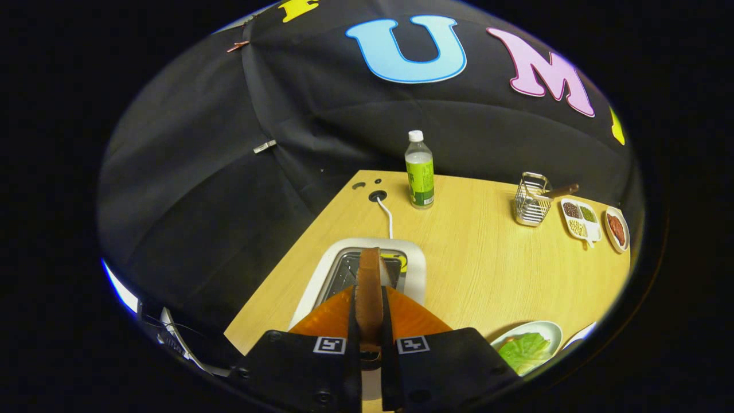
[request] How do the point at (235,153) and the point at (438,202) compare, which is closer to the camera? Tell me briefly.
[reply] Going with the point at (438,202).
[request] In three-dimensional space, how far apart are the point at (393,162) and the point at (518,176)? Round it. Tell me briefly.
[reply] About 44 cm, straight-line.
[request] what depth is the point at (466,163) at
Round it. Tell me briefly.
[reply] I'd estimate 52 cm.
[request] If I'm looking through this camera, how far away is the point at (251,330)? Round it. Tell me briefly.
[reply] About 27 cm from the camera.
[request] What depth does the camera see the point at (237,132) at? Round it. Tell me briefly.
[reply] Roughly 55 cm from the viewpoint.
